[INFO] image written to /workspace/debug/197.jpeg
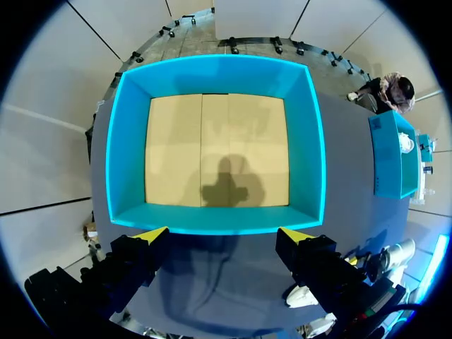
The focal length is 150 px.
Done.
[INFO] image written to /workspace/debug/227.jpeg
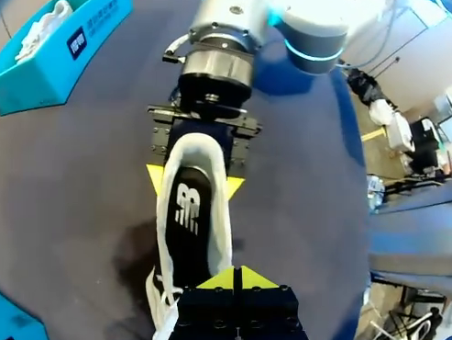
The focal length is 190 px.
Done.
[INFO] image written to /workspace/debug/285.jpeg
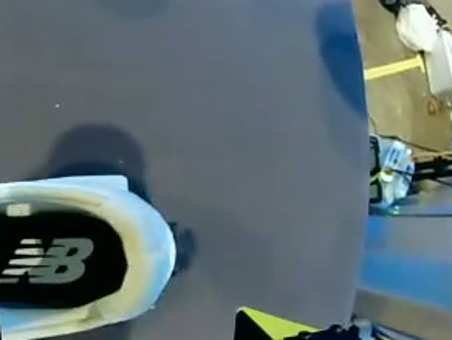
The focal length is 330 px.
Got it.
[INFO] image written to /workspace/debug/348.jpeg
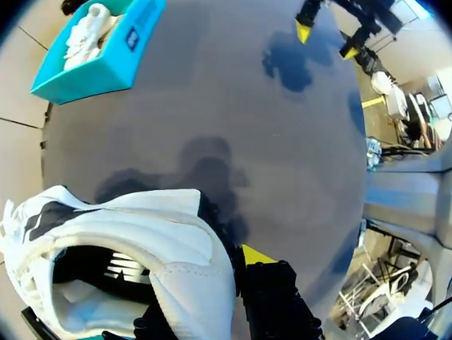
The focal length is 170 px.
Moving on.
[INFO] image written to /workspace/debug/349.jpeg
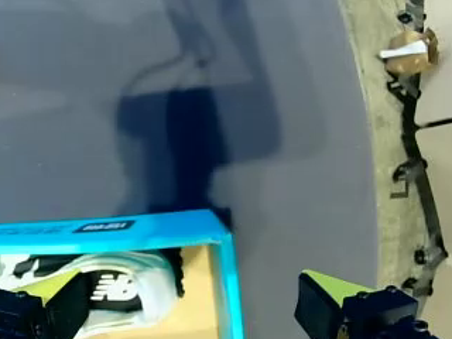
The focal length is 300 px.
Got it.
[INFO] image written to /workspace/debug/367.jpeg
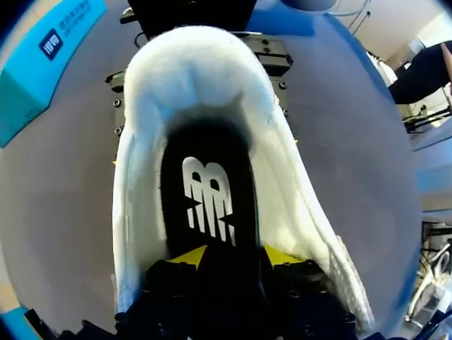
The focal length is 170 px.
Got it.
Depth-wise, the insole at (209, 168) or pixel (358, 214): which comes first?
the insole at (209, 168)
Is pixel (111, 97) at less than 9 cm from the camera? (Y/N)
N
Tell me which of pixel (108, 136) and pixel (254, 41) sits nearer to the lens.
pixel (254, 41)
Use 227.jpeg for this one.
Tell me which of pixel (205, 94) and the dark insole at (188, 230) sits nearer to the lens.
pixel (205, 94)
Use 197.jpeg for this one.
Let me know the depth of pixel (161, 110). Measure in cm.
33.7 cm
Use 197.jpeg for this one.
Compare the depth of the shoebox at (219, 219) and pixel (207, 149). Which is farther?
pixel (207, 149)
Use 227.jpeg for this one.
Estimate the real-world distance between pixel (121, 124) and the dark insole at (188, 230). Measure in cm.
20.0 cm
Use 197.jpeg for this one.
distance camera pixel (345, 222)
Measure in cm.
34.6 cm
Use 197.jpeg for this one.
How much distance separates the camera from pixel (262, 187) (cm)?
34.0 cm
